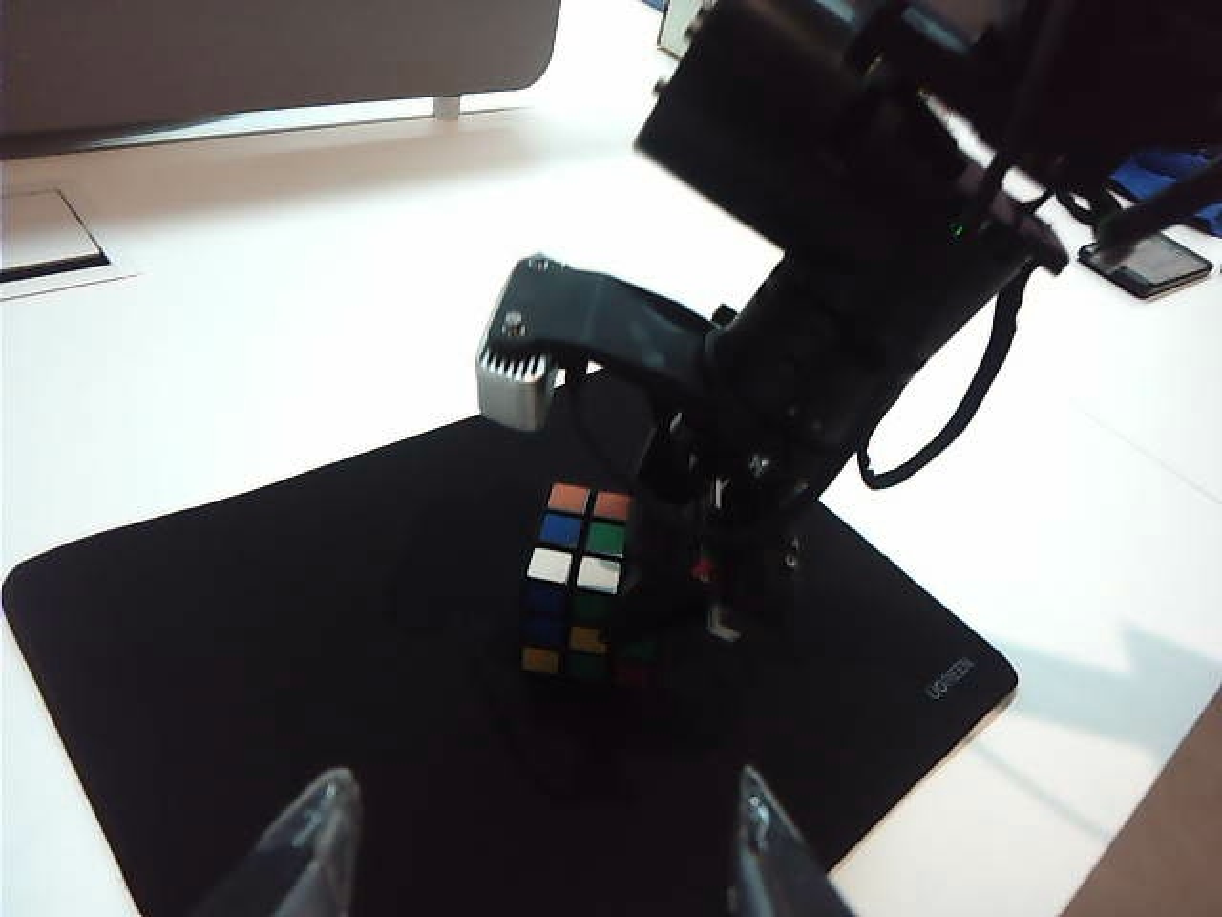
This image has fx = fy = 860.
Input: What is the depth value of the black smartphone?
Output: 85 centimetres
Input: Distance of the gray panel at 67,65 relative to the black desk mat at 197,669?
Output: 43 centimetres
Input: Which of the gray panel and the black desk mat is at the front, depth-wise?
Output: the black desk mat
